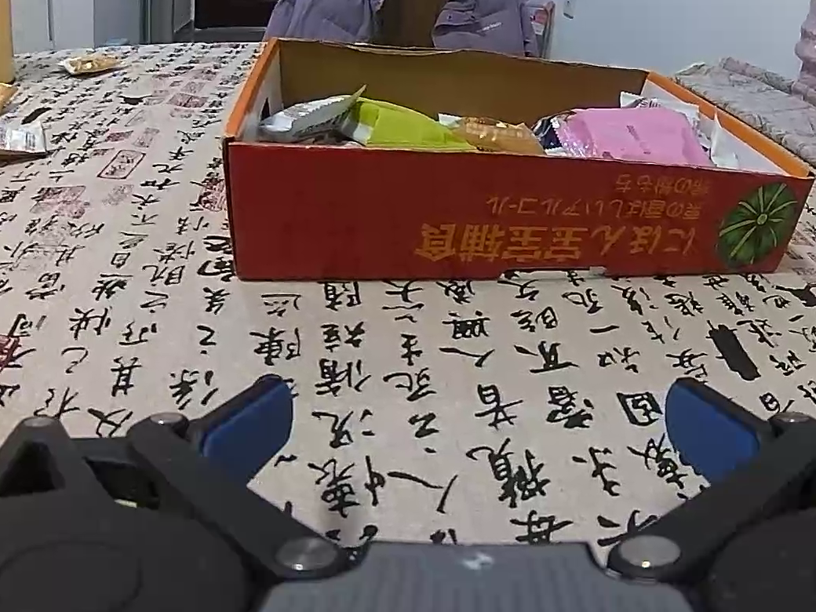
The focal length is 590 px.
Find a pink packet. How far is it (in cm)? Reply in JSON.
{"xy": [661, 135], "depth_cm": 32.9}
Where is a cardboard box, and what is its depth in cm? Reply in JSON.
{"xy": [308, 209], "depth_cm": 25.1}
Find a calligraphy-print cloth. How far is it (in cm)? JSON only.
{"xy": [73, 287], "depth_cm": 23.3}
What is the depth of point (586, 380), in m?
0.242
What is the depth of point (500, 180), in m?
0.265
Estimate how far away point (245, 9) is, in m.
4.240
